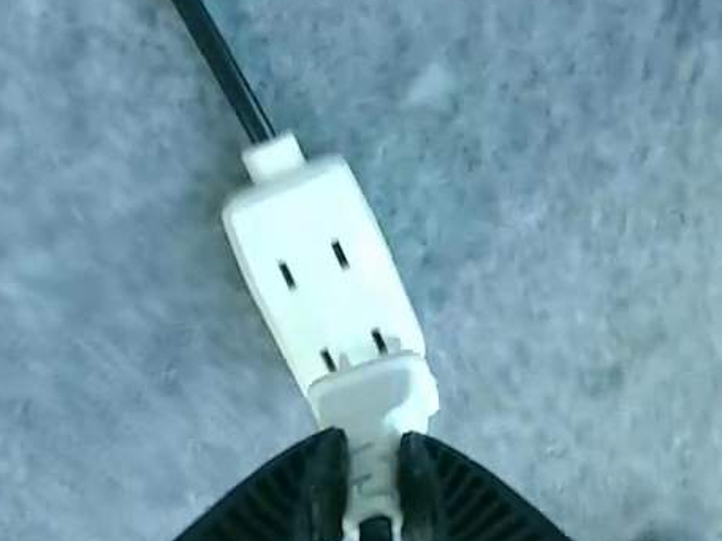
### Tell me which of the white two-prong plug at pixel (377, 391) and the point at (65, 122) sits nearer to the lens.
The white two-prong plug at pixel (377, 391).

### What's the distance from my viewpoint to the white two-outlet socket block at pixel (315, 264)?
0.149 m.

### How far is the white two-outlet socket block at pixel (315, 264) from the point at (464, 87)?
0.051 m.

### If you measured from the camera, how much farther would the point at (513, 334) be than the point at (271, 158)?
0.024 m.

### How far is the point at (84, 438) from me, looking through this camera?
0.180 m.

